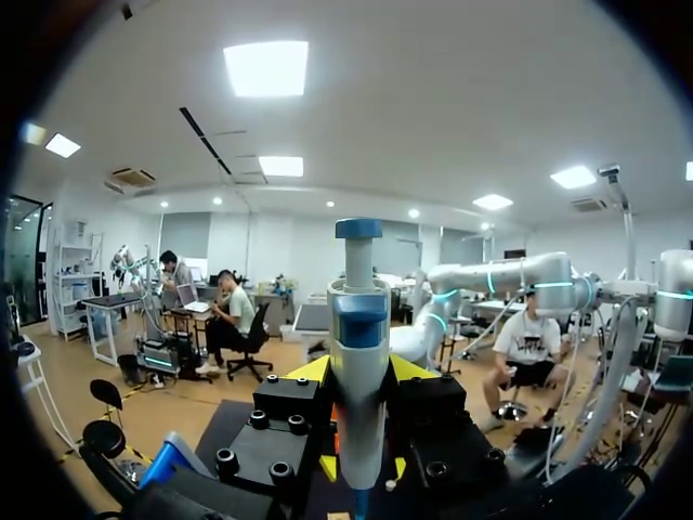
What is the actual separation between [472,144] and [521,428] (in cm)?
283.0

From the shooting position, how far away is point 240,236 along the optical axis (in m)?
4.950

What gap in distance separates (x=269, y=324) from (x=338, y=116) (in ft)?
10.878

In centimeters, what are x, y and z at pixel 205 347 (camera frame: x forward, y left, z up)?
(260.6, 214.6, -108.4)

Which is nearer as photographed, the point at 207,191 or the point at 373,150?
the point at 373,150

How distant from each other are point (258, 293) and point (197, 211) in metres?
3.033

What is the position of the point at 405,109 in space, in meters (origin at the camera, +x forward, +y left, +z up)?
(1.631, -0.426, 1.412)

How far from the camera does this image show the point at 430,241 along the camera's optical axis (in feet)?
20.088

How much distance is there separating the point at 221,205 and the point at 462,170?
4681mm

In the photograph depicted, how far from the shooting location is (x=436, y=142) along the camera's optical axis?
6.993ft

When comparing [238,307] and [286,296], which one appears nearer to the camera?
[238,307]

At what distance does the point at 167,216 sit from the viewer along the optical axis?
438.0 cm

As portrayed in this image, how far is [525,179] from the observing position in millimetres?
2502

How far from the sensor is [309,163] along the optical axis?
2.830 m

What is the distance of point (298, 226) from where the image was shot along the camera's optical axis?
5235 millimetres

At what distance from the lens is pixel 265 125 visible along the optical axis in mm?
1820

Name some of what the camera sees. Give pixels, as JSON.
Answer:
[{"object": "pipette", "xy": [358, 368]}]

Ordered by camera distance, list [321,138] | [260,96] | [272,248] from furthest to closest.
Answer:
1. [272,248]
2. [321,138]
3. [260,96]
